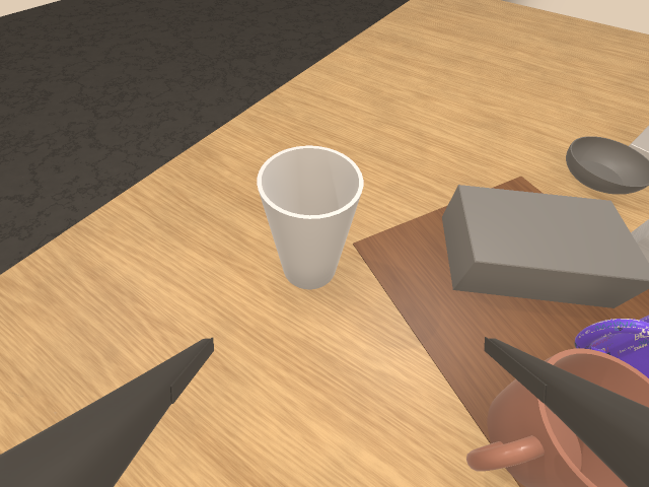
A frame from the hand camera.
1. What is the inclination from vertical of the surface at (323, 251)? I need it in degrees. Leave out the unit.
6
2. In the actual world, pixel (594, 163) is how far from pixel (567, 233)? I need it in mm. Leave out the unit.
221
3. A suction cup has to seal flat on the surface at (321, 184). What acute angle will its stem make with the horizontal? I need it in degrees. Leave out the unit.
6
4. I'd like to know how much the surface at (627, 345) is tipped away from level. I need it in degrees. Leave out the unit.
90
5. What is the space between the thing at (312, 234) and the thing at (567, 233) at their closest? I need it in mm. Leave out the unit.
107
